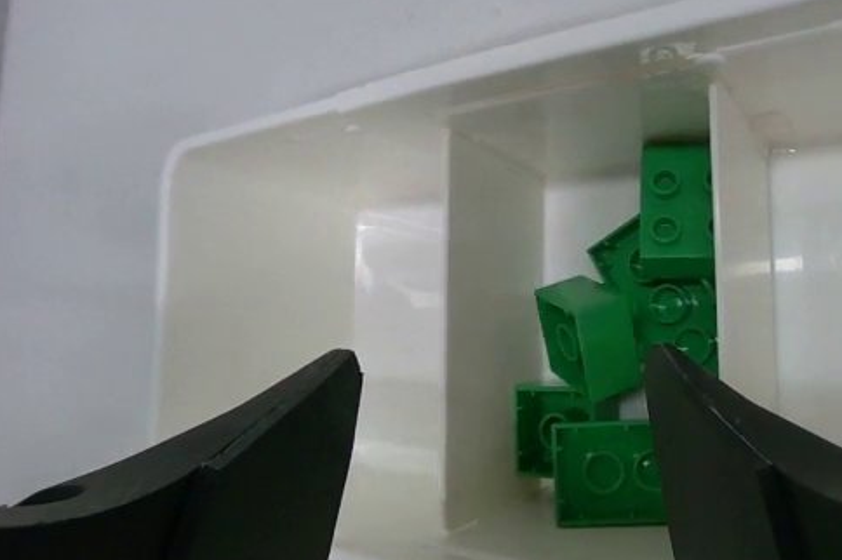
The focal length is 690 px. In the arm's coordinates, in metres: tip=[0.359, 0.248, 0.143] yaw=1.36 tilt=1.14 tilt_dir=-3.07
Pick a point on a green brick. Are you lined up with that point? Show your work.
Green brick: pixel (604, 463)
Where the gripper would land if lowered vertically: (679, 374)
Gap right in the image ~ -0.014 m
Gap up in the image ~ -0.029 m
Image right, in the arm's axes = (cos(yaw), sin(yaw)) = (cos(1.36), sin(1.36)) = (0.209, 0.978)
Image up, in the arm's axes = (-sin(yaw), cos(yaw)) = (-0.978, 0.209)
Move = gap right * image right + gap up * image up = -0.014 * (0.209, 0.978) + (-0.029) * (-0.978, 0.209) = (0.025, -0.020) m
Goal = tip + move = (0.359, 0.248) + (0.025, -0.020) = (0.384, 0.228) m
Distance to move = sqrt(0.025**2 + (-0.020)**2) = 0.032 m
Lined up (within 0.02 m)? 0.032 >= 0.02, so no
